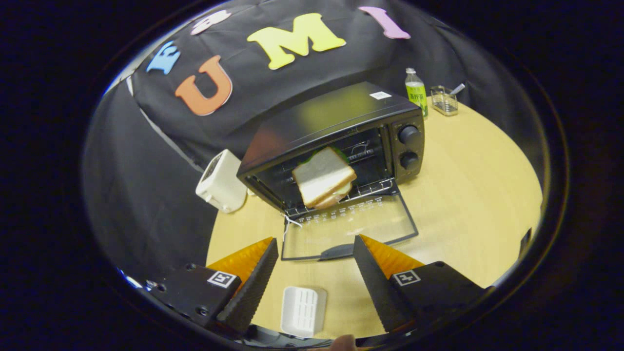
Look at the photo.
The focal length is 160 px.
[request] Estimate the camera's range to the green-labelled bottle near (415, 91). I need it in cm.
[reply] 32.1 centimetres
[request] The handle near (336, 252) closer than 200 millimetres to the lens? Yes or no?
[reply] No
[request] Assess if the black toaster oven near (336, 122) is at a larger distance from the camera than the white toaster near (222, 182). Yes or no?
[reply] No
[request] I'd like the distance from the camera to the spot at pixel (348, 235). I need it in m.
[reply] 0.278 metres
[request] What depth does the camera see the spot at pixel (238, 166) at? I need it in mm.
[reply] 536 millimetres
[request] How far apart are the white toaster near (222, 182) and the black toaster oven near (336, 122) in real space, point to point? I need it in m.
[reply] 0.401 metres
